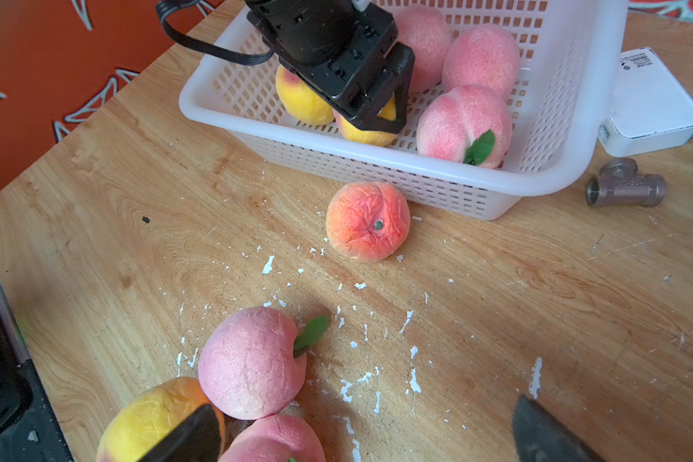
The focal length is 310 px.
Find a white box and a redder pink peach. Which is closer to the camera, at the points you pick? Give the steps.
White box: at (656, 117), depth: about 27.2 cm
Redder pink peach: at (368, 208), depth: about 24.1 cm
Comparison: 24.1 < 27.2
Answer: redder pink peach
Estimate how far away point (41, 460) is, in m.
0.279
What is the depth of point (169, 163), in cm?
42.1
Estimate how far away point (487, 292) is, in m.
0.259
